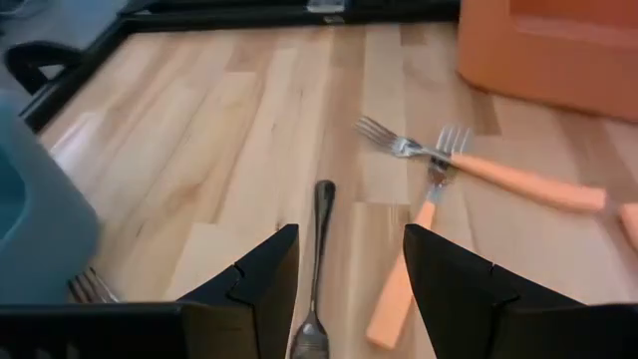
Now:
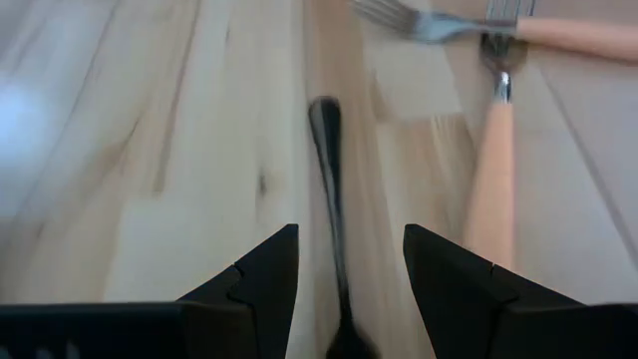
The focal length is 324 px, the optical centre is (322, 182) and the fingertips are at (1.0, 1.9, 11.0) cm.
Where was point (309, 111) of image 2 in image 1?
[316, 187]
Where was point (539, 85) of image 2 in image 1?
[458, 196]
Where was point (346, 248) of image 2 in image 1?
[321, 279]
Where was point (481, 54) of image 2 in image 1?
[429, 170]
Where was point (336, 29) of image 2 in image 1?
[343, 138]
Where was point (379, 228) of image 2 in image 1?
[343, 272]
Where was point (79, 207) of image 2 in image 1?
[164, 222]
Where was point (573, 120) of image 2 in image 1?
[472, 221]
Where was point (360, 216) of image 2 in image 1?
[333, 261]
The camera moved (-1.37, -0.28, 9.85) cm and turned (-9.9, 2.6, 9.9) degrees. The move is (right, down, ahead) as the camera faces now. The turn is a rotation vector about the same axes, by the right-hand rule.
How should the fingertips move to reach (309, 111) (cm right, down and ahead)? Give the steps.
Match in image 1: (316, 187)
Lens distortion: small
Corrected for the turn = (316, 187) rotated by (9.9, -2.6, -9.9) degrees = (297, 133)
Disparity in y = 133 − 111 = 22 px
Pixels from centre = 133 − 182 = -49 px
Depth = (focal length × move down − pixels from centre × move ahead) / disparity = (324 × (-0.28) − (-49) × 9.85) / 22 = (-90.72 − (-482.65)) / 22 = 391.93 / 22 = 17.8 cm
Right of the camera = (x − centre x) × depth / focal length = (309 − 322) × 17.8 / 324 = -0.7 cm
Down from the camera = (y − centre y) × depth / focal length = (111 − 182) × 17.8 / 324 = -3.9 cm
Offset = (right, down, depth) − fingertips = (-0.7, -3.9, 17.8) − (1.0, 1.9, 11.0) = (-1.7, -5.8, 6.8) cm
Between the fingers? no
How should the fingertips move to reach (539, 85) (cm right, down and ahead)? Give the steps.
Match in image 1: (458, 196)
Lens distortion: small
Corrected for the turn = (458, 196) rotated by (9.9, -2.6, -9.9) degrees = (438, 118)
Disparity in x = 438 − 539 = -101 px
Pixels from centre = 438 − 322 = 116 px
Depth = (focal length × move right − pixels from centre × move ahead) / disparity = (324 × (-1.37) − 116 × 9.85) / (-101) = (-443.88 − 1142.6) / (-101) = -1586.48 / (-101) = 15.7 cm
Right of the camera ≈ 10.7 cm
Down from the camera ≈ -4.8 cm
Offset = (right, down, depth) − fingertips = (10.7, -4.8, 15.7) − (1.0, 1.9, 11.0) = (9.7, -6.7, 4.7) cm
Between the fingers? no
